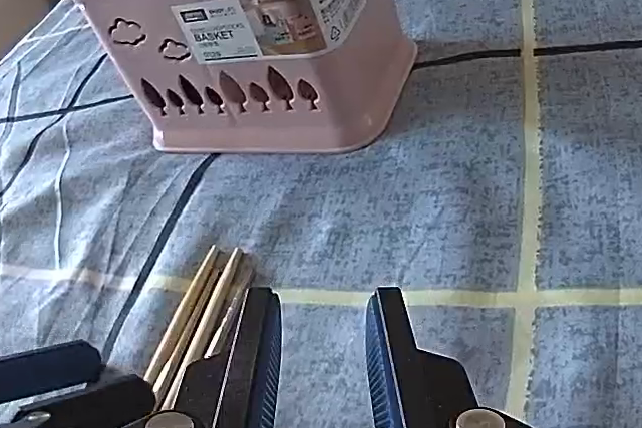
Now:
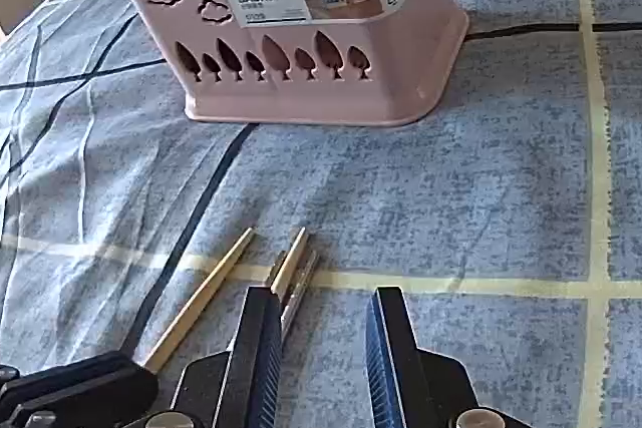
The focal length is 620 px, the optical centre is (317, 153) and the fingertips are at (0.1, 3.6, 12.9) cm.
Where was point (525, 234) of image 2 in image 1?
[458, 248]
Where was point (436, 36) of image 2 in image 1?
[383, 67]
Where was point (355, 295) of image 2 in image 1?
[302, 309]
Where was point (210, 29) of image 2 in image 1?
[171, 67]
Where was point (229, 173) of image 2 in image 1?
[191, 200]
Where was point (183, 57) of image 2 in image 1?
[148, 93]
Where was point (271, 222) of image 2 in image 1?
[229, 244]
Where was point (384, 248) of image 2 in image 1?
[330, 265]
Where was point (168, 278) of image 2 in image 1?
[135, 297]
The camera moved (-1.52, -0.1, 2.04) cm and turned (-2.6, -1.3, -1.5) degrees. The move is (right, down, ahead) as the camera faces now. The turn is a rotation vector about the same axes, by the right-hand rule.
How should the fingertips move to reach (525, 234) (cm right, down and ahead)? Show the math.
Match in image 1: (458, 248)
Lens distortion: too large to triangulate
Depth ≈ 20.5 cm
Right of the camera ≈ 7.2 cm
Down from the camera ≈ 2.8 cm
From the fingertips = (right, down, depth) - fingertips = (7.2, 2.8, 20.5) - (0.1, 3.6, 12.9) = (7.1, -0.8, 7.6) cm
Would the fingertips close on that exact spot? no
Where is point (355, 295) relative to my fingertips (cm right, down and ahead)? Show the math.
Match in image 1: (302, 309)
Lens distortion: small
Without the rotation = (302, 309) rotated by (2.6, 1.3, 1.5) degrees = (312, 279)
Disparity in x = 312 - 355 = -43 px
Pixels from centre = 312 - 317 = -5 px
Depth = (focal length · move right - pixels from centre · move ahead) / disparity = (620 · (-1.52) - (-5) · 2.04) / (-43) = (-942.4 - (-10.2)) / (-43) = -932.2 / (-43) = 21.7 cm
Right of the camera = (x - centre x) · depth / focal length = (355 - 317) · 21.7 / 620 = 1.3 cm
Down from the camera = (y - centre y) · depth / focal length = (295 - 153) · 21.7 / 620 = 5.0 cm
From the fingertips = (right, down, depth) - fingertips = (1.3, 5.0, 21.7) - (0.1, 3.6, 12.9) = (1.2, 1.4, 8.8) cm
Would the fingertips close on that exact spot? no
